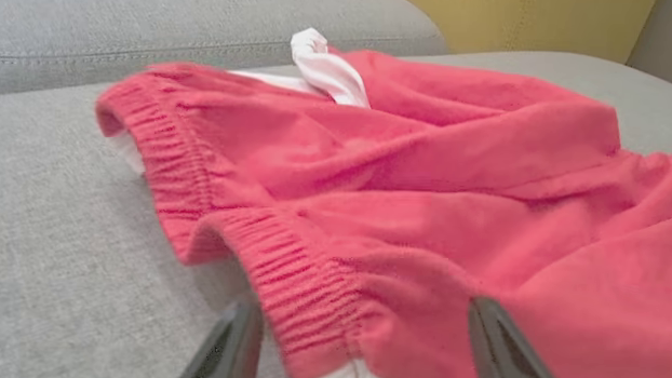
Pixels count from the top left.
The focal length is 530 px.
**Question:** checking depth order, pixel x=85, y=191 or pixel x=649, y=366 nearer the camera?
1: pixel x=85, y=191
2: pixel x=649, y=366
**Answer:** 2

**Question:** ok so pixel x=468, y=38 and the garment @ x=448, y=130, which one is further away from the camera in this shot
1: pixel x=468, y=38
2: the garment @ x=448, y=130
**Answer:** 1

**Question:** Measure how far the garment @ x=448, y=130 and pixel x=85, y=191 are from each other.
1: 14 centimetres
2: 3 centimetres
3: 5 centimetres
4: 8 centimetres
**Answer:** 1

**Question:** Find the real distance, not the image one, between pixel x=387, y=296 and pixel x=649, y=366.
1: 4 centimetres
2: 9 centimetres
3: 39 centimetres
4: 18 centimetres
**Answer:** 2

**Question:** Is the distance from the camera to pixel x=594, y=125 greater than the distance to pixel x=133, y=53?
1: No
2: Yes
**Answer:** 1

